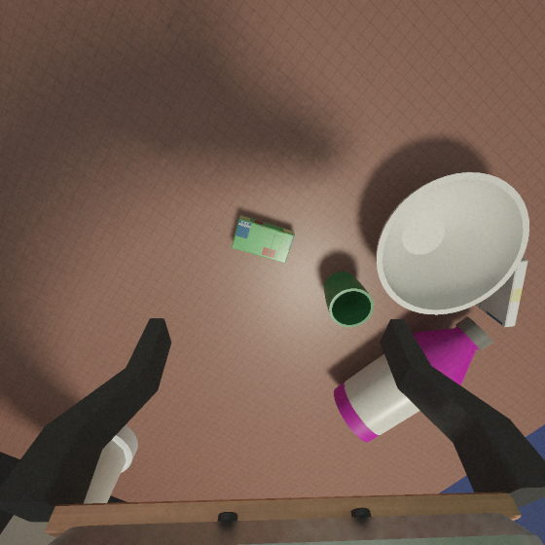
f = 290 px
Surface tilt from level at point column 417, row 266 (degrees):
44°
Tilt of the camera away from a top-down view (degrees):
23°
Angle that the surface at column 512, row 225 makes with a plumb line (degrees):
22°
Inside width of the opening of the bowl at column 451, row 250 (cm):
11cm
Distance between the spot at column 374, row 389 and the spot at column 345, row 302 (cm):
9cm
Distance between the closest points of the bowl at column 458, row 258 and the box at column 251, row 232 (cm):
7cm
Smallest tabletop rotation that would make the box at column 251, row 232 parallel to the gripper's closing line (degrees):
16°
